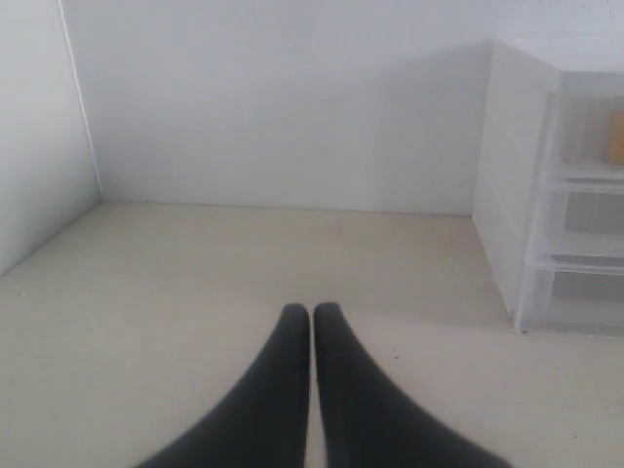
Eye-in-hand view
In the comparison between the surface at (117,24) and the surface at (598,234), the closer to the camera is the surface at (598,234).
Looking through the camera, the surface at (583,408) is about 14.3 inches away.
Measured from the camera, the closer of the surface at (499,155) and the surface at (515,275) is the surface at (515,275).
